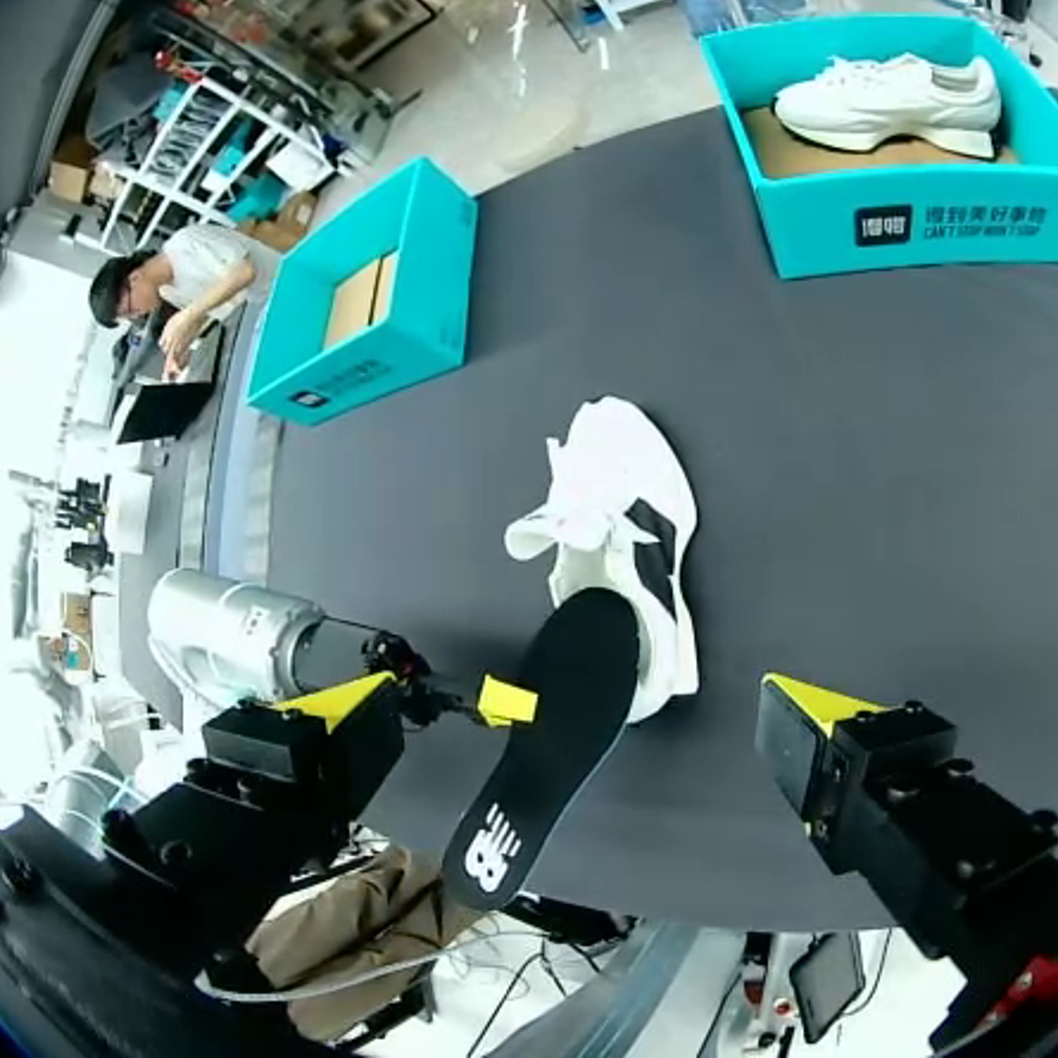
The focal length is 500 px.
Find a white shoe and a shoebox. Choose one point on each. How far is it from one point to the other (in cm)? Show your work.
White shoe: at (616, 517), depth ≈ 39.5 cm
Shoebox: at (367, 310), depth ≈ 74.8 cm
Offset in the image plane ≈ 51.7 cm
Depth offset = 74.8 - 39.5 = 35.3 cm
Straight-line distance = √(offset in the image plane² + depth offset²) = √(51.7² + 35.3²) = 62.6 cm
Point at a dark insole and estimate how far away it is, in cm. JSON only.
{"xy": [578, 666], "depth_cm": 35.0}
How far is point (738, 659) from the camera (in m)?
0.412
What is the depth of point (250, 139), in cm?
223.0
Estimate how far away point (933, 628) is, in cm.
33.6
